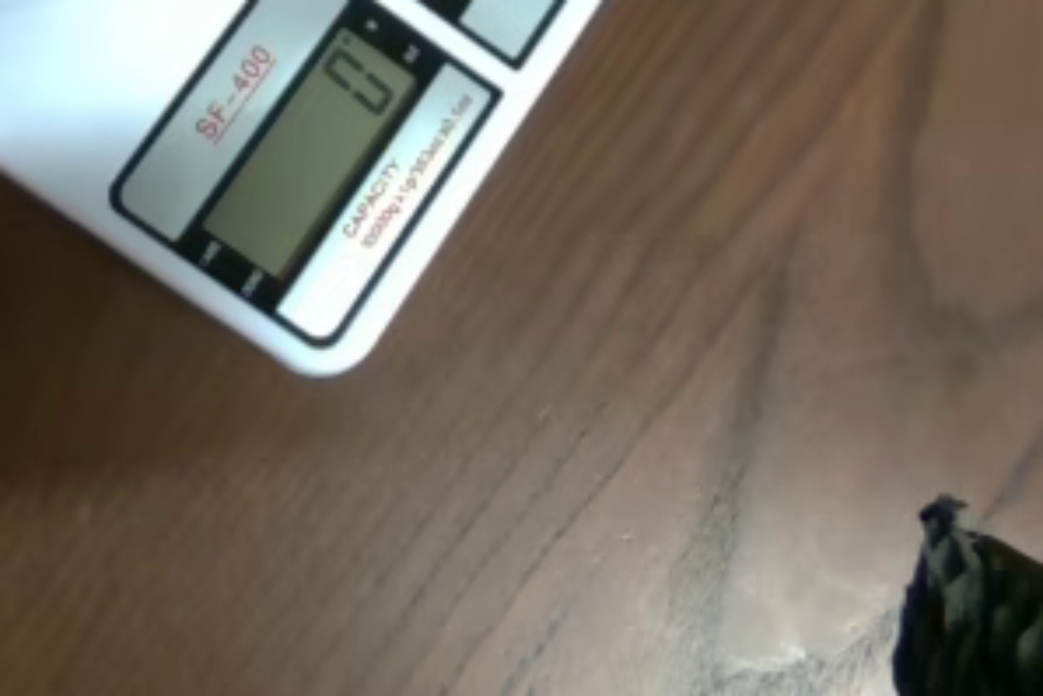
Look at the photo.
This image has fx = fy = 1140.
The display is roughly 1.9 centimetres across.
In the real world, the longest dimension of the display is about 5.2 centimetres.
